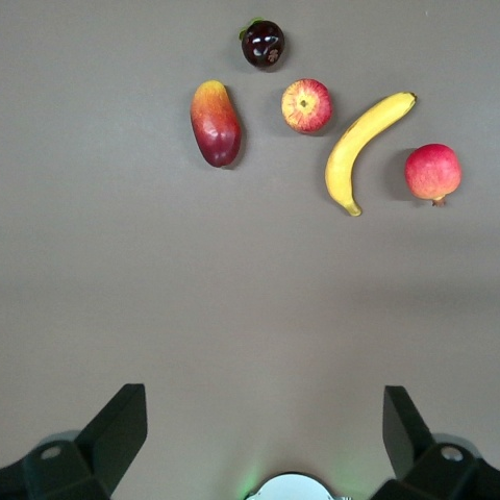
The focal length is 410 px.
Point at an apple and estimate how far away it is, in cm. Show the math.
Location: (305, 98)
Opposite edges: (306, 78), (306, 132)
Size in the image = 132 − 78 = 54 px
Real size ≈ 7.1 cm
Depth = focal length × real size ÷ size in the image = 410 × 7.1 ÷ 54 = 53.9 cm
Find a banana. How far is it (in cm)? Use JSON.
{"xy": [392, 108], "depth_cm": 56.7}
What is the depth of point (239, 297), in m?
0.676
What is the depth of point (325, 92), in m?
0.551
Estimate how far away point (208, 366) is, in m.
0.704
